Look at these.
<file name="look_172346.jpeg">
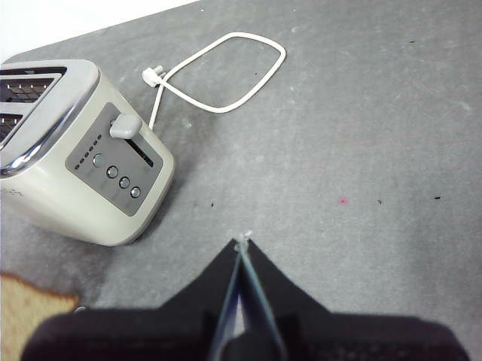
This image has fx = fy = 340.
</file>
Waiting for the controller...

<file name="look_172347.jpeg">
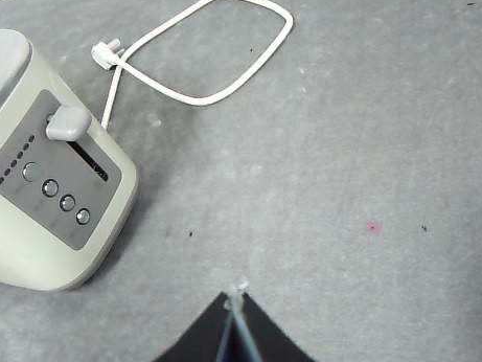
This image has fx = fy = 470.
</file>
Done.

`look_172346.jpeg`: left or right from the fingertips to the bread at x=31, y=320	Left.
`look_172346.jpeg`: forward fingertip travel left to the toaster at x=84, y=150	20.3 centimetres.
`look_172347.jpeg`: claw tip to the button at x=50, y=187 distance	27.0 centimetres.
